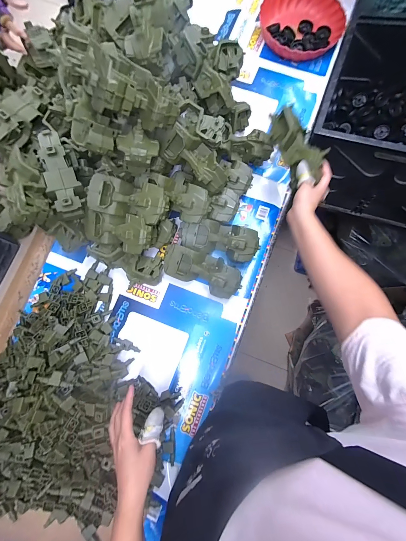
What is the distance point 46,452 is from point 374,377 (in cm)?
57.5

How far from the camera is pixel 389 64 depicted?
0.812 metres

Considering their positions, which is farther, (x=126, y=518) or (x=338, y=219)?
(x=338, y=219)

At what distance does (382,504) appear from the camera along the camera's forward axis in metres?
0.175

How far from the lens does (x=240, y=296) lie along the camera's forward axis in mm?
595

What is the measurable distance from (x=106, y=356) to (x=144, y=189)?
0.362 m

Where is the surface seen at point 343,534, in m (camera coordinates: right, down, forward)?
(0.099, 0.186, 0.176)

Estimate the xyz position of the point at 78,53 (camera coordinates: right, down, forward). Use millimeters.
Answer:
(-250, -435, 499)

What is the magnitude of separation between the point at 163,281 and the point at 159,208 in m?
0.193

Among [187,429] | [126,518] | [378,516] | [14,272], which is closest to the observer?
[378,516]

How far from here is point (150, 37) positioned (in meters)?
0.465

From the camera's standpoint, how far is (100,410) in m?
0.480

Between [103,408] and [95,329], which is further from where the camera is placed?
[95,329]

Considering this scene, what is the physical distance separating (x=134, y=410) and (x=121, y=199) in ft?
1.423

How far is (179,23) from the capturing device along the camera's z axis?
0.554m

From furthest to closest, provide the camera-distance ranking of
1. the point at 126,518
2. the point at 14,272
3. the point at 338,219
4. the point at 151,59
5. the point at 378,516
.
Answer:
1. the point at 338,219
2. the point at 14,272
3. the point at 151,59
4. the point at 126,518
5. the point at 378,516

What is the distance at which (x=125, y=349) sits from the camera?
0.563 meters

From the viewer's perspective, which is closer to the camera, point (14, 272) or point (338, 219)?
point (14, 272)

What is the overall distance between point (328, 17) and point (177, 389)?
111.7cm

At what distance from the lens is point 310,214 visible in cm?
45.4

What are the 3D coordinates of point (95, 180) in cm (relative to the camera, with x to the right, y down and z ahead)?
(-22.5, -18.8, 52.1)

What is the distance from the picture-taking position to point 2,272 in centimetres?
59.6

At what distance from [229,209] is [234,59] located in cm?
35.5
